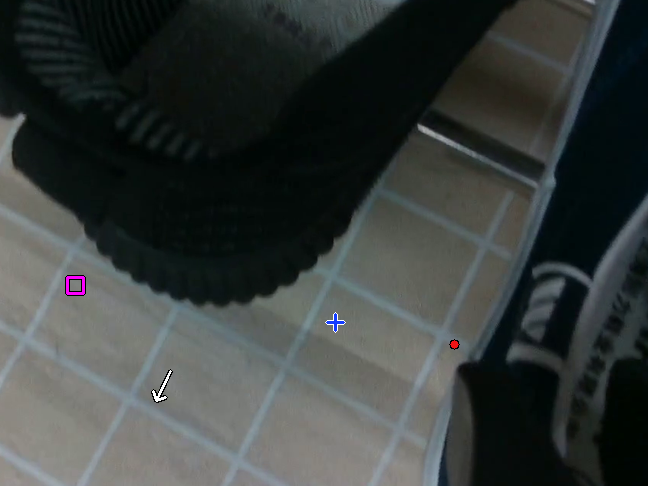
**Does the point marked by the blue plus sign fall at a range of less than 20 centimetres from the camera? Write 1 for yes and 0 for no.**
0

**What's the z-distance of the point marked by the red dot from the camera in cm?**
About 25.9 centimetres

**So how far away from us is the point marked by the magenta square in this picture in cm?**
About 26.0 centimetres

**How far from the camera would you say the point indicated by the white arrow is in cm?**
About 25.1 centimetres

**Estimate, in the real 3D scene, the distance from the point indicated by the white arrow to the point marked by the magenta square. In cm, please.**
About 5.4 centimetres

